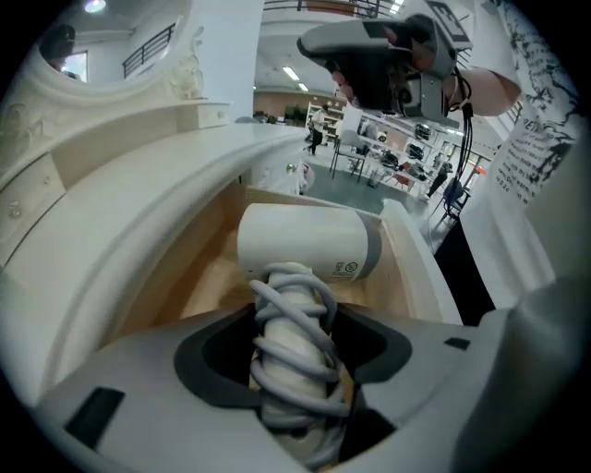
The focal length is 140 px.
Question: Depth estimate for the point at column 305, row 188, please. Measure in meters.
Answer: 0.756

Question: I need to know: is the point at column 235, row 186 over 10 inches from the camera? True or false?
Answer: false

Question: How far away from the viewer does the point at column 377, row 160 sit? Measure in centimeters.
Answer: 193.2

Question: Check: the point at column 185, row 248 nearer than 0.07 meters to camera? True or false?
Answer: false

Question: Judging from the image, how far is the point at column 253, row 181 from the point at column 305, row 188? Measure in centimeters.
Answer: 58.4

